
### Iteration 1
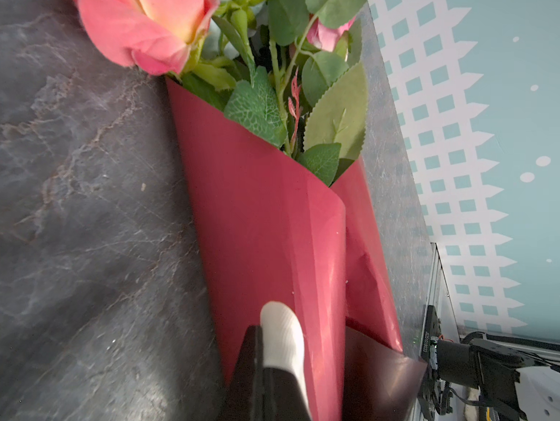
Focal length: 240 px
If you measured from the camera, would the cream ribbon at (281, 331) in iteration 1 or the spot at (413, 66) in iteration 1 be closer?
cream ribbon at (281, 331) in iteration 1


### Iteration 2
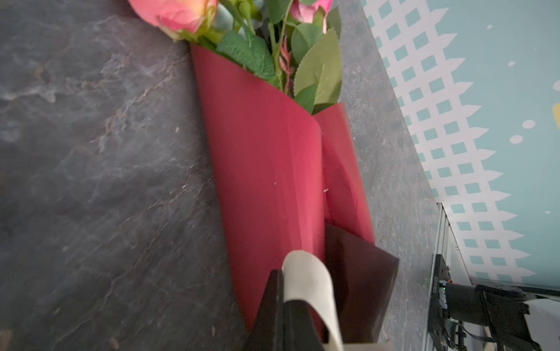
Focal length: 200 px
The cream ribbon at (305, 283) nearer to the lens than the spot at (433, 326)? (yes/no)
Yes

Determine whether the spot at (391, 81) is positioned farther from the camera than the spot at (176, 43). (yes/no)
Yes

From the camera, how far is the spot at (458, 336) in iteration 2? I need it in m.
0.414

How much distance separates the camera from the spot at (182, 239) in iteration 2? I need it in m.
0.133

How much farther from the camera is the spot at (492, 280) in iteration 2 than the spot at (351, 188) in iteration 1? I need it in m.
0.473

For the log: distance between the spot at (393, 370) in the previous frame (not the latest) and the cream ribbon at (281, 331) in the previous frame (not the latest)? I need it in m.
0.114

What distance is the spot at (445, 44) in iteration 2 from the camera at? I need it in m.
0.506

